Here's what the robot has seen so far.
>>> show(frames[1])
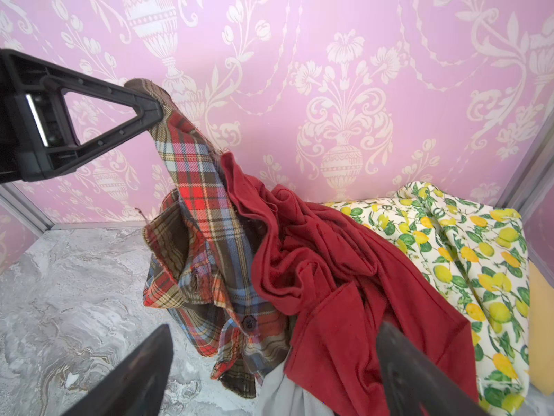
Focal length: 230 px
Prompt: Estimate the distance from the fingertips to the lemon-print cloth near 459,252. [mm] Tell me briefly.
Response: Estimated at 359 millimeters.

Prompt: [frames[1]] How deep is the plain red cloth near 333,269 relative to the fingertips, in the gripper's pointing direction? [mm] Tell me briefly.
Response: Estimated 160 millimeters.

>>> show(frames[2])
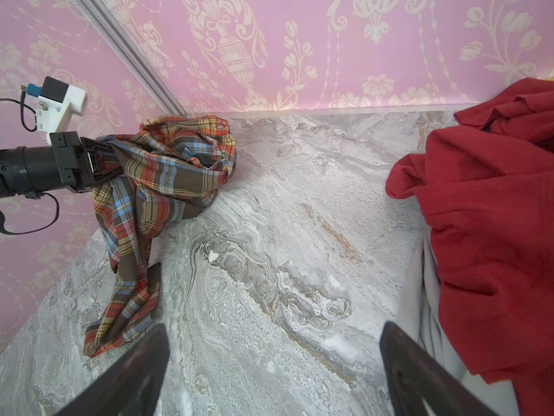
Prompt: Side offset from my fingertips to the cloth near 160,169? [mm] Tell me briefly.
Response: About 161 millimeters left, I think.

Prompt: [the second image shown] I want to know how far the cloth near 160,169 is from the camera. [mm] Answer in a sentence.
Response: Its depth is about 345 millimeters.

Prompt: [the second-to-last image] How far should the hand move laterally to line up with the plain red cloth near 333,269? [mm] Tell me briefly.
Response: 79 millimeters right.

